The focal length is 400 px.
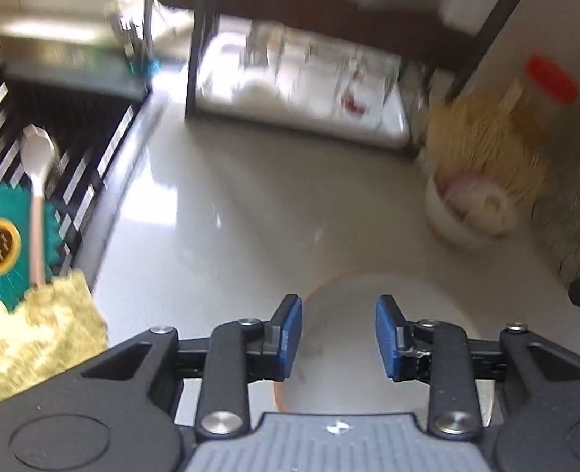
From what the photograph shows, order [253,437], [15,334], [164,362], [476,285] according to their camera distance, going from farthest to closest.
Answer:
[476,285], [15,334], [164,362], [253,437]

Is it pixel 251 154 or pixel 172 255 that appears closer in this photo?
pixel 172 255

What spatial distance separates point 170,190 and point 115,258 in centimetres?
9.1

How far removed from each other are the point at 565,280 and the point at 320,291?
15.16 inches

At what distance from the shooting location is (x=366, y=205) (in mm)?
436

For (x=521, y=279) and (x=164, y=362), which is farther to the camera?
(x=521, y=279)

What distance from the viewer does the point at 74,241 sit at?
1.134ft

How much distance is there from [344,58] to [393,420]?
0.460 metres

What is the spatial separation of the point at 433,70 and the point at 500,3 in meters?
0.153

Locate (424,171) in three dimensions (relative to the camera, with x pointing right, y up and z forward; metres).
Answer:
(0.175, 0.083, 0.494)

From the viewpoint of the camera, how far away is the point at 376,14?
375 mm

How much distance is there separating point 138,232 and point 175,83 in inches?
8.85

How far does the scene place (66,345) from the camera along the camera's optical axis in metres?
0.281

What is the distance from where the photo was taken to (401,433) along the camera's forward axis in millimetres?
57

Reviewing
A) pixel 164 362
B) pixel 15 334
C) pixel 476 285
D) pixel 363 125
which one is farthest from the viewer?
pixel 363 125

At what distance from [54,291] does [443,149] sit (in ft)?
1.328

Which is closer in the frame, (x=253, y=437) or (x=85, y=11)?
(x=253, y=437)

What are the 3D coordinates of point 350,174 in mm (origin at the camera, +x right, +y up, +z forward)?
(70, 72, 456)

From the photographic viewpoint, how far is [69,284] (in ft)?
1.010

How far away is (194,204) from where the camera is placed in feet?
1.261

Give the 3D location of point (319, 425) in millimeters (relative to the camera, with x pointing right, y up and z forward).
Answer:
(4, -32, 61)

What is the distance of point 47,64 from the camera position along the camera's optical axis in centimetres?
44.1

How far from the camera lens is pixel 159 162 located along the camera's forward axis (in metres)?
0.401
